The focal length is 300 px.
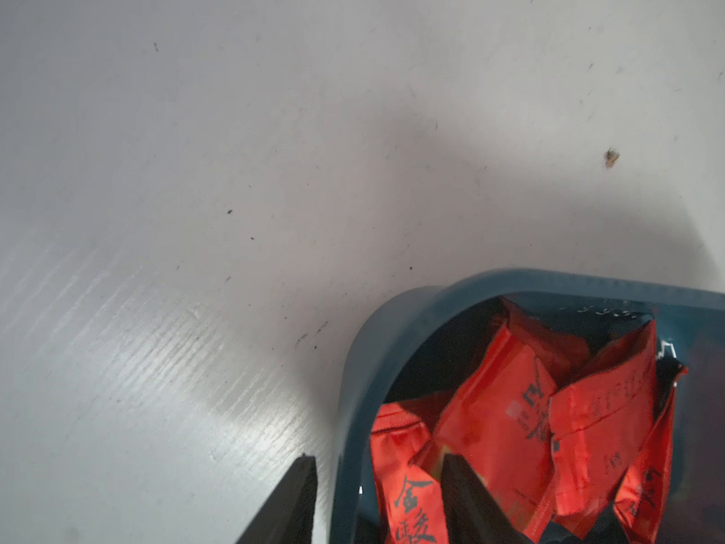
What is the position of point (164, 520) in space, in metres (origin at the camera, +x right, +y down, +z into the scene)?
(-0.083, 0.097, 0.121)

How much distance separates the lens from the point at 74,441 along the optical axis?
0.11 meters

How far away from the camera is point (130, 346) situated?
0.365ft

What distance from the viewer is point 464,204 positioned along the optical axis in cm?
15.3

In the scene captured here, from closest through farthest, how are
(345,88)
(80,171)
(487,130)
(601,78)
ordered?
(80,171) → (345,88) → (487,130) → (601,78)

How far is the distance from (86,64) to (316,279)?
0.11 m

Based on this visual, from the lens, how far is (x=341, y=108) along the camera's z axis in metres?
0.13

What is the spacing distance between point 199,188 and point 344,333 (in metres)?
0.08

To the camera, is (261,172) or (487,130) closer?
(261,172)

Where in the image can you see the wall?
(374, 338)

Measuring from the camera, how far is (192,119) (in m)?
0.11

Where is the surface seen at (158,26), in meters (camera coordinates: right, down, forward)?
(-0.073, -0.081, 0.106)

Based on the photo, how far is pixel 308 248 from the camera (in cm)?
13.0

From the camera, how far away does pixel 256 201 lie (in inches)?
4.78

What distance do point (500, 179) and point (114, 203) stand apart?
168 millimetres

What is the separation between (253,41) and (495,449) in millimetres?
166

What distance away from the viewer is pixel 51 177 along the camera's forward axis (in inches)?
3.90

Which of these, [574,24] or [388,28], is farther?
[574,24]
